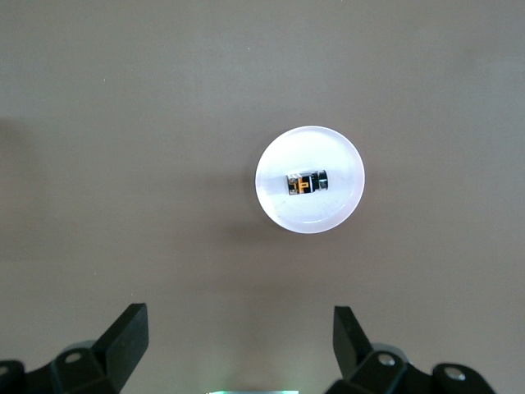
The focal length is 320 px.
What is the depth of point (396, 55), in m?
0.510
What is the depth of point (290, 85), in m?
0.521
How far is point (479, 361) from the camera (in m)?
0.645
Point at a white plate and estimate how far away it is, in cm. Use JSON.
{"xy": [308, 148], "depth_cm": 54.2}
